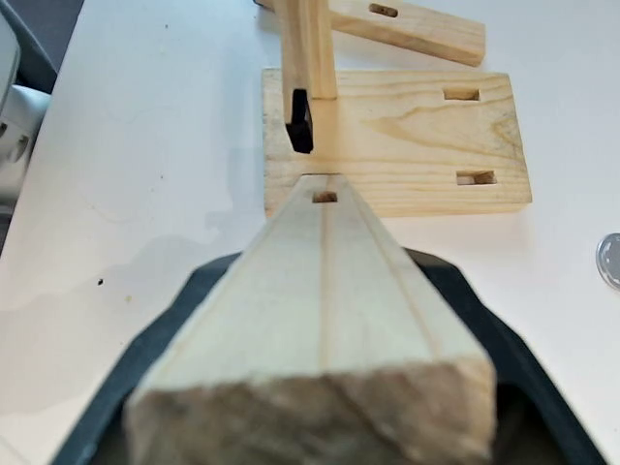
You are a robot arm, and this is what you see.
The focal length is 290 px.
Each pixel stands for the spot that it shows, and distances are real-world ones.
Report the point-to-point distance between pixel (356, 15) and pixel (594, 449).
13.8 in

Depth of pixel (143, 70) from the viewer?
10.9 in

Work out how far pixel (170, 85) is from the camera's viewpoint.
10.9 in

Measure the straight-line distance from pixel (94, 23) to pixel (62, 328).
11.2 in

I'd like to know the distance between pixel (143, 70) and pixel (170, 85).
1.2 in

Is pixel (356, 15) further back in the scene than pixel (594, 449)? Reply YES or NO.
YES

Do you think pixel (94, 23) or pixel (312, 290) is closer to the camera?
pixel (312, 290)

